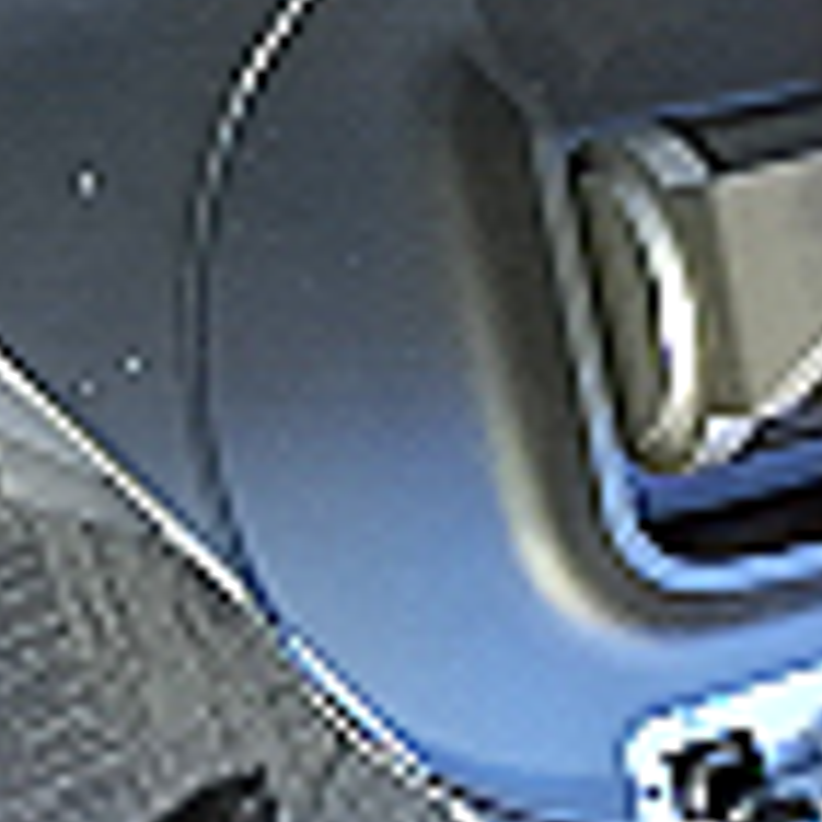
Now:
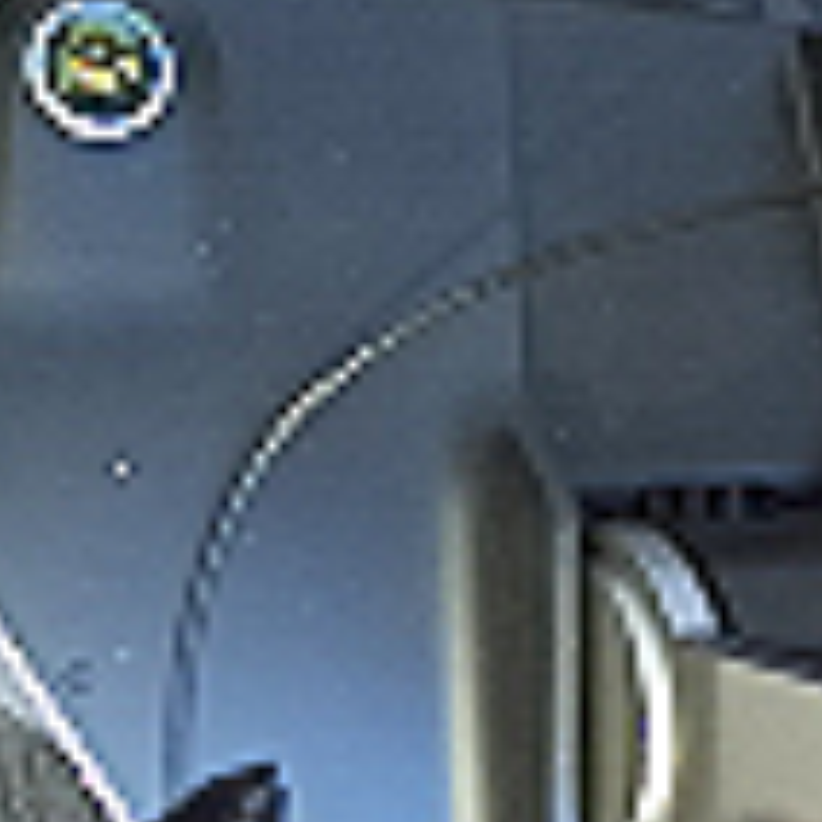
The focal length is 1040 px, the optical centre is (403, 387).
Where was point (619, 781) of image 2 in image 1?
[649, 378]
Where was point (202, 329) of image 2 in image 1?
[137, 30]
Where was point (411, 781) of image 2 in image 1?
[446, 439]
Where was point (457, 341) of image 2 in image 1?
out of view
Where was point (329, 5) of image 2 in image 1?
out of view
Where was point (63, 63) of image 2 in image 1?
out of view
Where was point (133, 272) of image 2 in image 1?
out of view
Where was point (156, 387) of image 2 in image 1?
[102, 96]
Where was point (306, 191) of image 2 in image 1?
out of view
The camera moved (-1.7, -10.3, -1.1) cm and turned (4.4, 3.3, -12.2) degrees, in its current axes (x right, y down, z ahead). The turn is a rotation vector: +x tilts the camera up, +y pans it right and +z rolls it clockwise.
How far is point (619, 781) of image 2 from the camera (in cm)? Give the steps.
Match in image 1: (649, 378)
Lens distortion: small
Corrected for the turn = (649, 378) rotated by (-4.4, -3.3, 12.2) degrees = (576, 503)
Parallax in y = 503 - 781 = -278 px
Pixels from centre = 503 - 387 = 116 px
Depth = (focal length * move down - pixels from centre * move ahead) / parallax = (1040 * (-10.3) - 116 * (-1.1)) / (-278) = (-10712 - (-127.6)) / (-278) = -10584.4 / (-278) = 38.1 cm
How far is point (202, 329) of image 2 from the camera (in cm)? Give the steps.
Match in image 1: (137, 30)
Lens distortion: small
Corrected for the turn = (137, 30) rotated by (-4.4, -3.3, 12.2) degrees = (153, 59)
Parallax in y = 59 - 329 = -270 px
Pixels from centre = 59 - 387 = -328 px
Depth = (focal length * move down - pixels from centre * move ahead) / parallax = (1040 * (-10.3) - (-328) * (-1.1)) / (-270) = (-10712 - 360.8) / (-270) = -11072.8 / (-270) = 41.0 cm
